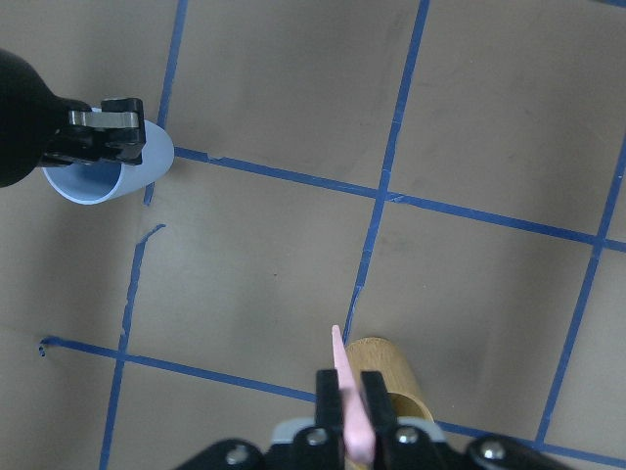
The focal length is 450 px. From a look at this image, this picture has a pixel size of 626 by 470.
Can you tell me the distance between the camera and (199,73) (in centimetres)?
47.0

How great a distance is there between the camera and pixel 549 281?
48.1cm

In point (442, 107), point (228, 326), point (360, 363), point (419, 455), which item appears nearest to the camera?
point (419, 455)

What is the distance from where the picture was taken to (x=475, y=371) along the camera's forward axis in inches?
19.56

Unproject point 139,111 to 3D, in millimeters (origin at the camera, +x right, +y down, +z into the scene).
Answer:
(-104, -73, 269)

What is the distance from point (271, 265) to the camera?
19.35 inches

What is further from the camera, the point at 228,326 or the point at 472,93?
the point at 228,326

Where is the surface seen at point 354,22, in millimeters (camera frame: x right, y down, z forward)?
(40, -214, 457)

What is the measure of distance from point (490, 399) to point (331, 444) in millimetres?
452

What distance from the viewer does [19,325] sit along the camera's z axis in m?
0.513

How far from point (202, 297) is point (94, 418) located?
196 millimetres

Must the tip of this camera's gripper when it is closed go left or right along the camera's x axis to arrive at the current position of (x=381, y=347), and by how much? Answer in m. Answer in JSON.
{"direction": "right", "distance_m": 0.057}

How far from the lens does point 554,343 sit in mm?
489

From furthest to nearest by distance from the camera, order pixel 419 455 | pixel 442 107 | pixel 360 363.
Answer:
pixel 442 107 > pixel 360 363 > pixel 419 455

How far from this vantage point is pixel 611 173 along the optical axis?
0.465 metres

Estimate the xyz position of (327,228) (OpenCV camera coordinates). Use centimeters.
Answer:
(1.3, -0.7, 48.4)

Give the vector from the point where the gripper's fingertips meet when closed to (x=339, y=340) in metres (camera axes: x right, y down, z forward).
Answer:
(0.001, -0.006, 0.066)

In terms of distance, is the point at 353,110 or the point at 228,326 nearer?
the point at 353,110

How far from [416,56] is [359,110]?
77 millimetres

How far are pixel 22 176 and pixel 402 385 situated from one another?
31.4 cm

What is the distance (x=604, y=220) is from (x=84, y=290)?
1.847 ft

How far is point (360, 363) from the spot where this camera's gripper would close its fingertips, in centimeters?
28.5

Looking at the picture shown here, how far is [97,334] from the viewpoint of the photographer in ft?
1.673

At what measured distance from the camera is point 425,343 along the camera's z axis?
0.495m

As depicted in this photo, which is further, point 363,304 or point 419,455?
point 363,304

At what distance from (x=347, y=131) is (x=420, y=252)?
0.484 ft

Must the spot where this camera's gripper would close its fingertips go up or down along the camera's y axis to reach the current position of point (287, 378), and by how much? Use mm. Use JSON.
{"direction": "down", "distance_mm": 102}
